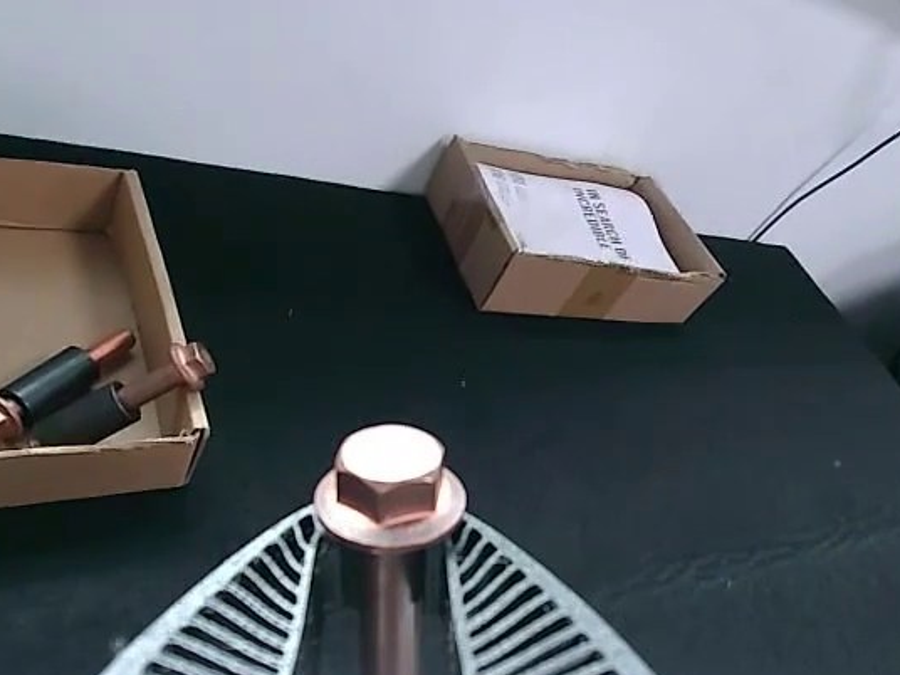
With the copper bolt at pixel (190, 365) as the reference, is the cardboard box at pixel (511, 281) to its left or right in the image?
right
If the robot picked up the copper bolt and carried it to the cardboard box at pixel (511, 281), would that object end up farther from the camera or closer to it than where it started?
farther
